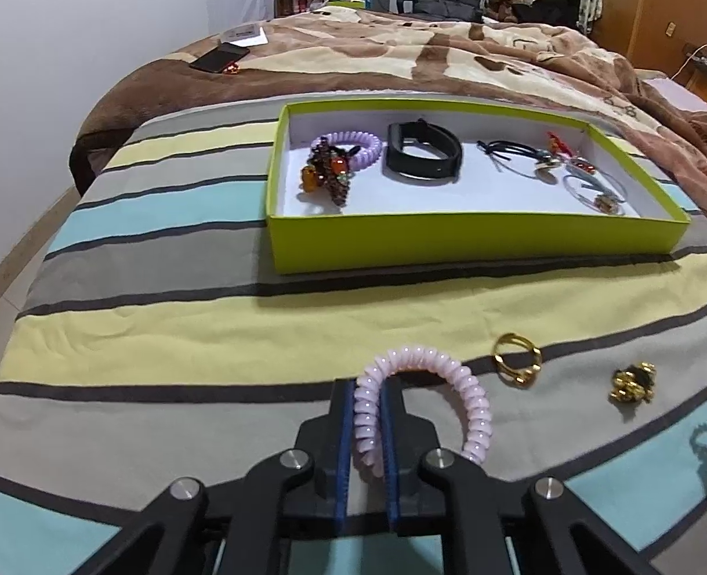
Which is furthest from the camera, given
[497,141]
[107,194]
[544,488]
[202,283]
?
[497,141]

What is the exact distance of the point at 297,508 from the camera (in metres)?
0.066

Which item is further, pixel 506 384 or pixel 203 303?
pixel 203 303

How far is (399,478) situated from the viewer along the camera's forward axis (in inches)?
2.79

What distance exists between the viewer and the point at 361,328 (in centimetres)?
14.7

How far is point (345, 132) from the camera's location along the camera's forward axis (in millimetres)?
256

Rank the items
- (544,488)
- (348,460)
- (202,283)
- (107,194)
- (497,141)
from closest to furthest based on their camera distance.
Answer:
(544,488)
(348,460)
(202,283)
(107,194)
(497,141)

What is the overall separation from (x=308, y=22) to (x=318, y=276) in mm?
1106

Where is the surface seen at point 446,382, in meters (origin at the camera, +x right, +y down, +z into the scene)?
(0.036, 0.036, 0.130)

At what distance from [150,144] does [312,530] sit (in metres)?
0.333

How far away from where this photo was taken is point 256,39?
28.49 inches

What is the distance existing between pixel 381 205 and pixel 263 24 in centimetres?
98.0

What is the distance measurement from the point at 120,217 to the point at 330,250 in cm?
15.8

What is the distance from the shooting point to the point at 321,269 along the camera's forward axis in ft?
0.541

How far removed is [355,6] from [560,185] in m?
2.303

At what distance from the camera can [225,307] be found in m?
0.154

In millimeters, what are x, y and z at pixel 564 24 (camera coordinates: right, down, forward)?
(1308, -1684, 1498)

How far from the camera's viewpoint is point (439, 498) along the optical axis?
6.7 cm

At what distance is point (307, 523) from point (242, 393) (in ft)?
0.235

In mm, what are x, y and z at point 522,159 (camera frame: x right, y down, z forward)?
(134, -104, 250)

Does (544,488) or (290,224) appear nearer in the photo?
(544,488)

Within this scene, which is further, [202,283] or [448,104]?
[448,104]

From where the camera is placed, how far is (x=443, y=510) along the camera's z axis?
2.50 inches
